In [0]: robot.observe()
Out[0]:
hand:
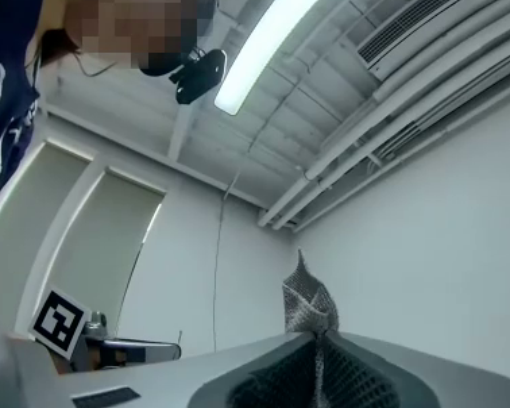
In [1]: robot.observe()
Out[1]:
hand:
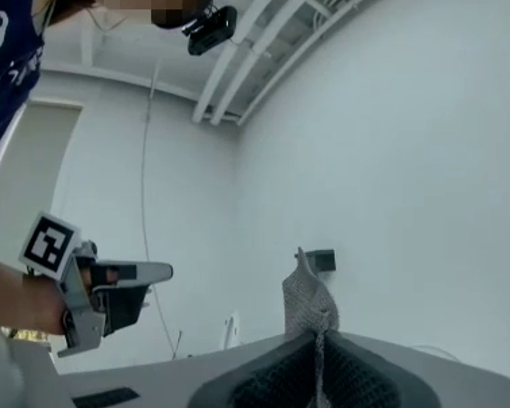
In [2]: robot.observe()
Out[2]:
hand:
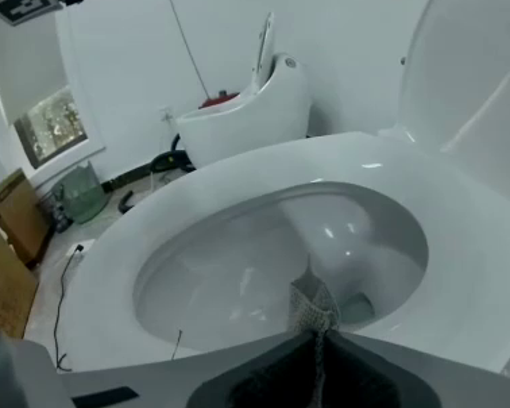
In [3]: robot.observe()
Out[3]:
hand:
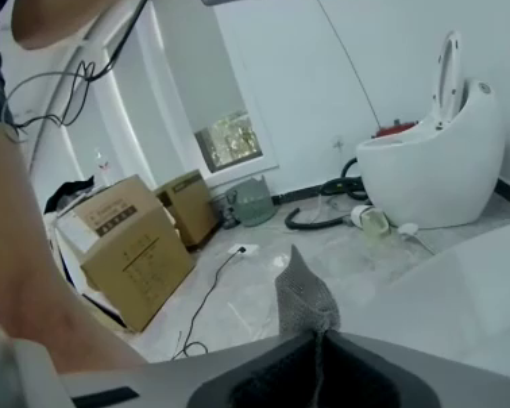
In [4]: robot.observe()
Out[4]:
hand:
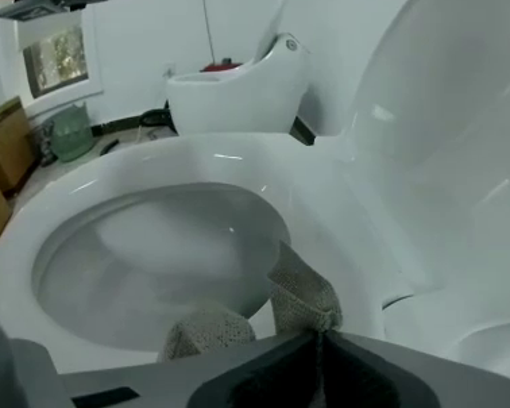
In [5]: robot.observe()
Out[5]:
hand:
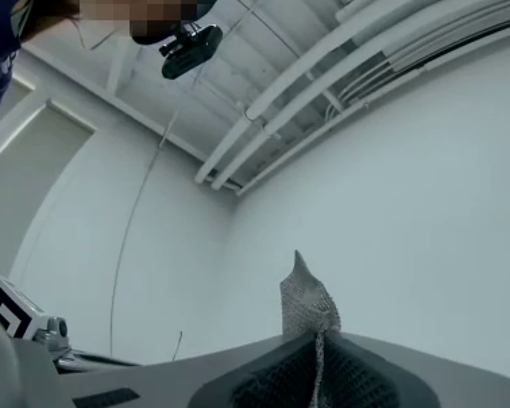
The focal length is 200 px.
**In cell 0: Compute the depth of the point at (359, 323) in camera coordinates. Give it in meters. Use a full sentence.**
The point at (359, 323) has a depth from the camera of 1.26 m.

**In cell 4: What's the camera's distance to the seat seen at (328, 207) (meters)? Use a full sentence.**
The camera sees the seat seen at (328, 207) at a depth of 0.21 m.

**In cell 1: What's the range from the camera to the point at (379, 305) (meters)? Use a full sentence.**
The point at (379, 305) appears at a camera distance of 0.64 m.

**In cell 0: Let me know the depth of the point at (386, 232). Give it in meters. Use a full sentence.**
The camera sees the point at (386, 232) at a depth of 1.41 m.

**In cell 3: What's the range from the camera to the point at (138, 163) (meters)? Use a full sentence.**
The distance from the camera to the point at (138, 163) is 2.55 m.

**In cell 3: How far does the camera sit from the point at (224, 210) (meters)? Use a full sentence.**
The point at (224, 210) lies at roughly 1.96 m from the camera.

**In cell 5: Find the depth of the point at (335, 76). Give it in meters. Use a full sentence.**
The depth of the point at (335, 76) is 1.21 m.

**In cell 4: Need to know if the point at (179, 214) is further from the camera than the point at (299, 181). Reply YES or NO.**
YES

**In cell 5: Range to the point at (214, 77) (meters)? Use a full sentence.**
The scene depth at the point at (214, 77) is 1.85 m.

